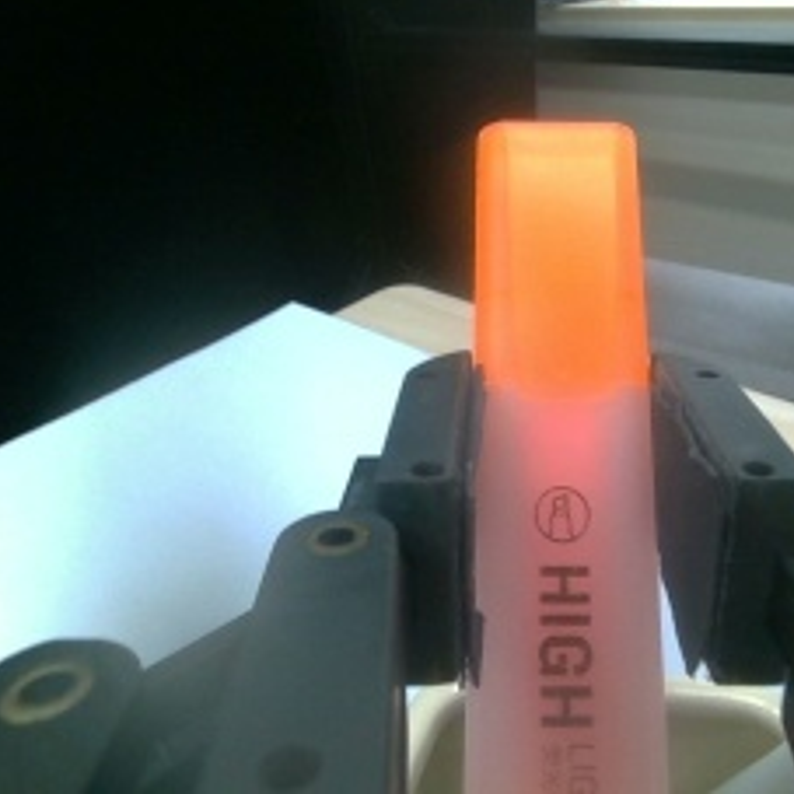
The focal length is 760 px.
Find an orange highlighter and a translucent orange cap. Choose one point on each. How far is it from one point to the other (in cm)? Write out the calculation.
Orange highlighter: at (564, 715), depth ≈ 7.6 cm
Translucent orange cap: at (561, 288), depth ≈ 8.8 cm
Gap in the image plane ≈ 4.4 cm
Depth gap = 8.8 - 7.6 = 1.2 cm
Total distance = sqrt(gap in the image plane^2 + depth gap^2) = sqrt(4.4^2 + 1.2^2) = 4.6 cm
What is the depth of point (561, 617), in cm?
7.9
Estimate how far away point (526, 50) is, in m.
1.214
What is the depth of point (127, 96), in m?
0.775
